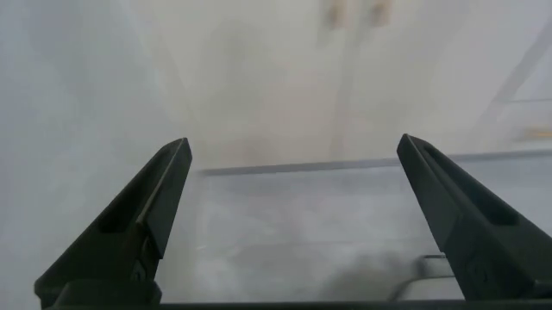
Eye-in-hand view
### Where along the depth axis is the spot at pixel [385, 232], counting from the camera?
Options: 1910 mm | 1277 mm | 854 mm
854 mm

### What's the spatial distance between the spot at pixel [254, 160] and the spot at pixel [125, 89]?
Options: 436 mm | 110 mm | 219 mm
436 mm

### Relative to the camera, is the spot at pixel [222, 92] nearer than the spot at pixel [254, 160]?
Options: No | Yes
Yes

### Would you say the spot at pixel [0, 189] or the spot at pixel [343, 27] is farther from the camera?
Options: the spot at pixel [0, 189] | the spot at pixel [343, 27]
the spot at pixel [343, 27]

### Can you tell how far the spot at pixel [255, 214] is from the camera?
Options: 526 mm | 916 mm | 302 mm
916 mm

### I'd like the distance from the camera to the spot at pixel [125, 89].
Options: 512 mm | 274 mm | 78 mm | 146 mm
512 mm

